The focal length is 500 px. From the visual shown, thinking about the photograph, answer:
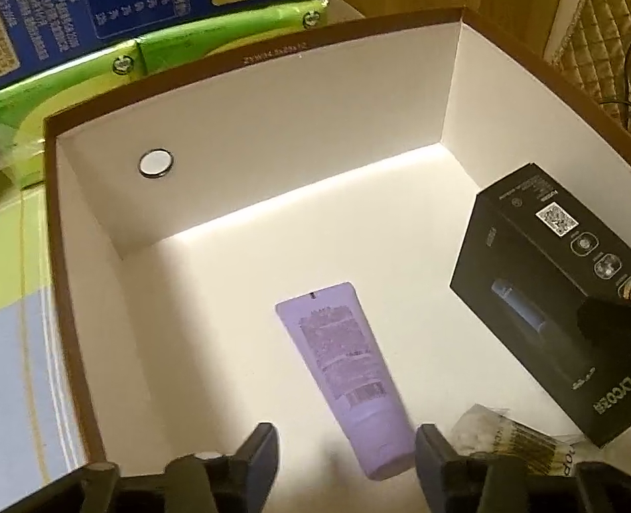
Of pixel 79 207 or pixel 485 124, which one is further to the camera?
pixel 485 124

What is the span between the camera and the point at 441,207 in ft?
1.050

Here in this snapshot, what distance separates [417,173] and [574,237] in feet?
0.495

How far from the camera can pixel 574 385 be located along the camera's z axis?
0.216 m

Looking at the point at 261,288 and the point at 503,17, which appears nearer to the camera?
the point at 261,288

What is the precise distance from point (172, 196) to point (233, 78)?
82 millimetres

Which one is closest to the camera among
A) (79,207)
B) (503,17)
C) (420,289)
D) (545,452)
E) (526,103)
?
(545,452)

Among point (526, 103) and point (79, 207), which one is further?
point (526, 103)

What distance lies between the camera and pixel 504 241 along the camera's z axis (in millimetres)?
220

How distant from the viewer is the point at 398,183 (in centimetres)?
33.3

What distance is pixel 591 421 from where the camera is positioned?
214mm

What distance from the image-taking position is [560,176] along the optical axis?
0.246 metres

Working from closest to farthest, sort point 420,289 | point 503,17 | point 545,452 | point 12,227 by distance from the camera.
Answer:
1. point 545,452
2. point 420,289
3. point 12,227
4. point 503,17

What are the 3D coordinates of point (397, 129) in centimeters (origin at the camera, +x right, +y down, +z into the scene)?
(5.4, -8.7, 32.6)

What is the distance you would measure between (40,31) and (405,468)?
0.337 m

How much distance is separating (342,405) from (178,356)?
0.098 m

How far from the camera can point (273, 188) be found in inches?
12.60

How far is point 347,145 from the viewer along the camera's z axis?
319 millimetres

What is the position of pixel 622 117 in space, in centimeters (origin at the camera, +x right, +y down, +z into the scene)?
(45.4, -22.5, 62.3)

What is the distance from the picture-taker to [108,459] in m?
0.128

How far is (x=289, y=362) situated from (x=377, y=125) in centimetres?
16.3

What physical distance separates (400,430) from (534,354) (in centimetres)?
8.4

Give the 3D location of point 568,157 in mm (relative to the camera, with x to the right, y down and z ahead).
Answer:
(132, -56, 235)
